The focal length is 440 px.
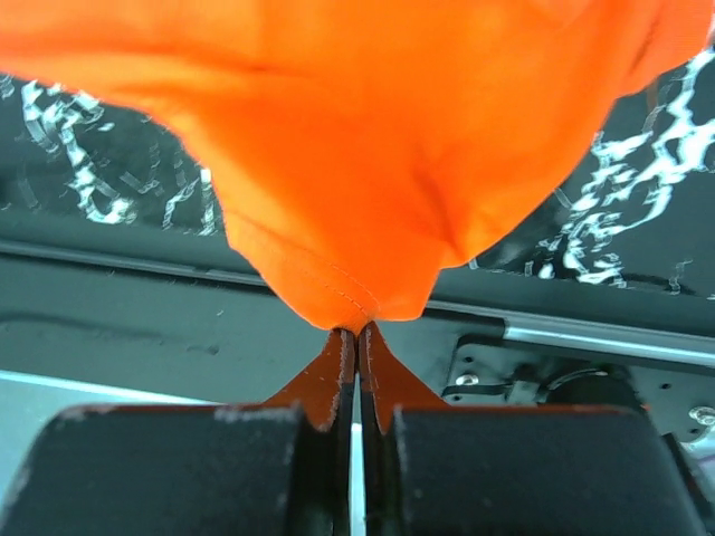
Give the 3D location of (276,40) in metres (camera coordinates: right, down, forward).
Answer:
(-0.043, -0.117, 0.219)

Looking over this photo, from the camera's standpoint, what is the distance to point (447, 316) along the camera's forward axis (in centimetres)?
31.0

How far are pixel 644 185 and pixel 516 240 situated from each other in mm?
75

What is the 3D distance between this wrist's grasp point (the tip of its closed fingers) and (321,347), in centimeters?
18.9

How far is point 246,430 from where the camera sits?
33mm

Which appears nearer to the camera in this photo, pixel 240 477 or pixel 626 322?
pixel 240 477

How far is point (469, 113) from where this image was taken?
226 millimetres

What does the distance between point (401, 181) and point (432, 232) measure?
0.104 ft

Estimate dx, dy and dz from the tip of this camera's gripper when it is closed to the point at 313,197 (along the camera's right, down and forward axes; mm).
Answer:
(-22, -56, 61)

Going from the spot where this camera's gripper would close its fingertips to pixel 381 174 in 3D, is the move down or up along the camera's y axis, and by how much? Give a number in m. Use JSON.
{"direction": "up", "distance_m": 0.070}

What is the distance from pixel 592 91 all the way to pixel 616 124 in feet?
0.121

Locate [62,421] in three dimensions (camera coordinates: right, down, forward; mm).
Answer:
(-24, 12, 34)

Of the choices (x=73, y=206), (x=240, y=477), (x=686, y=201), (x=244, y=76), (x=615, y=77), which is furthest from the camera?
(x=73, y=206)

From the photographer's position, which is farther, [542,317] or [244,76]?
[542,317]

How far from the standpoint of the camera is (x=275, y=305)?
31.6 cm

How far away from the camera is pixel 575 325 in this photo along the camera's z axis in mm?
304

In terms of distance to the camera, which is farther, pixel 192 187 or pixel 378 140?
pixel 192 187

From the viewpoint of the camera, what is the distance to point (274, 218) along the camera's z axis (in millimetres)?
206

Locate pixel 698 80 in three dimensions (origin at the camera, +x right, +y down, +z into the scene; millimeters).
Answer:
(170, -97, 218)

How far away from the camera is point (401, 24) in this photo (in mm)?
211

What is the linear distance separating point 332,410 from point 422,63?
0.196 meters

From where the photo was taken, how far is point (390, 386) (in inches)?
3.48

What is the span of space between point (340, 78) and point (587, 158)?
14.3 centimetres

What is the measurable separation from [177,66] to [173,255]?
0.131 metres

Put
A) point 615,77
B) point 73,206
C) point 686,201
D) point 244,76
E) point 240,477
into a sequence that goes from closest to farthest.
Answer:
1. point 240,477
2. point 615,77
3. point 244,76
4. point 686,201
5. point 73,206

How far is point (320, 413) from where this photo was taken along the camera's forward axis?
0.239 ft

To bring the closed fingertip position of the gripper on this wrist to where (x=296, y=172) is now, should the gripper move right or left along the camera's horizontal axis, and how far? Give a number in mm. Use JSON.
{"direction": "left", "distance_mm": 30}
